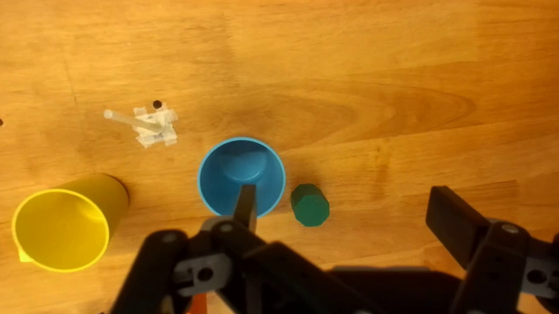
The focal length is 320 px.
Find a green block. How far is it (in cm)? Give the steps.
Location: (311, 207)
Opposite edges: (308, 183), (312, 226)
Size in the image = √((312 − 308)² + (226 − 183)²) = 43 px
Real size ≈ 4.8 cm
Depth = focal length × real size ÷ size in the image = 320 × 4.8 ÷ 43 = 35.7 cm
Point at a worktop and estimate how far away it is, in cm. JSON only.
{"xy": [414, 108], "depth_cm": 36.9}
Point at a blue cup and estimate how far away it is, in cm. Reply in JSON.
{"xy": [233, 169], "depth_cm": 36.3}
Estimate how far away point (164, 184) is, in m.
0.360
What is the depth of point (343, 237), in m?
0.399
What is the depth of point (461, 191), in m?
0.400
